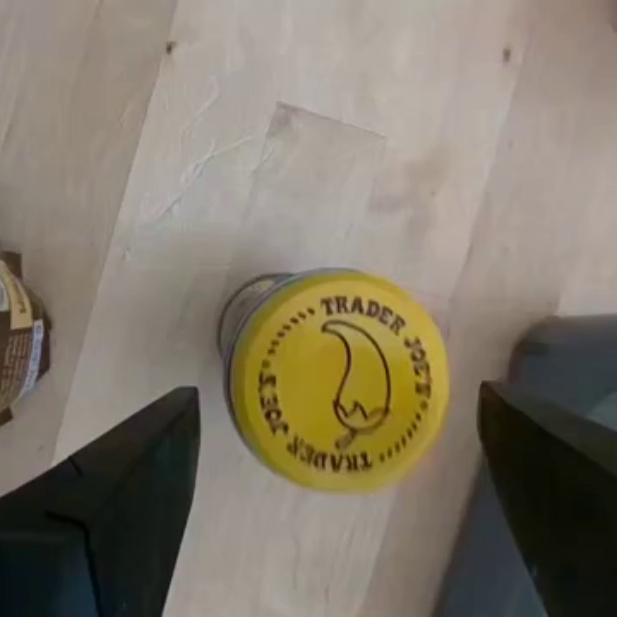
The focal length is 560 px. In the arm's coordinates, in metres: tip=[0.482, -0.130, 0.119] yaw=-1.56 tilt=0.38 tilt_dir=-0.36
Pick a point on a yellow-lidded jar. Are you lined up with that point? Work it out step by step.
Yellow-lidded jar: at (338, 381)
Going straight down, the gripper lands at: (322, 398)
Error right in the picture ≈ 0.004 m
Error up in the picture ≈ 0.003 m
Picture right, in the arm's axes = (cos(yaw), sin(yaw)) = (cos(-1.56), sin(-1.56)) = (0.011, -1.000)
Picture up, in the arm's axes = (-sin(yaw), cos(yaw)) = (1.000, 0.011)
Move = error right · picture right + error up · picture up = 0.004 · (0.011, -1.000) + 0.003 · (1.000, 0.011) = (0.003, -0.004) m
Goal = tip + move = (0.482, -0.130) + (0.003, -0.004) = (0.485, -0.134) m
Distance to move = √(0.003² + (-0.004)²) = 0.005 m
Lined up (within 0.02 m)? 0.005 < 0.02, so yes
